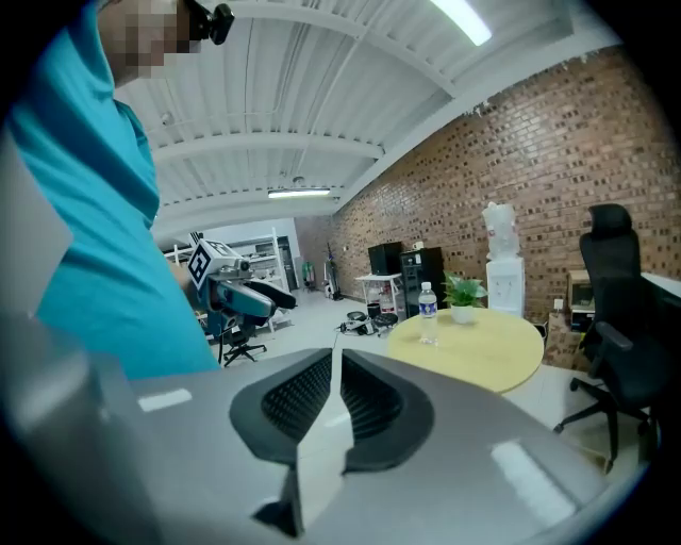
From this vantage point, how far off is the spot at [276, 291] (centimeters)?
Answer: 29.3 cm
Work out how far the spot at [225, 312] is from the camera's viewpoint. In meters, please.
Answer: 0.234 m
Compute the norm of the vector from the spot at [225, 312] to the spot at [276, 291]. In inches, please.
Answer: 3.9 in
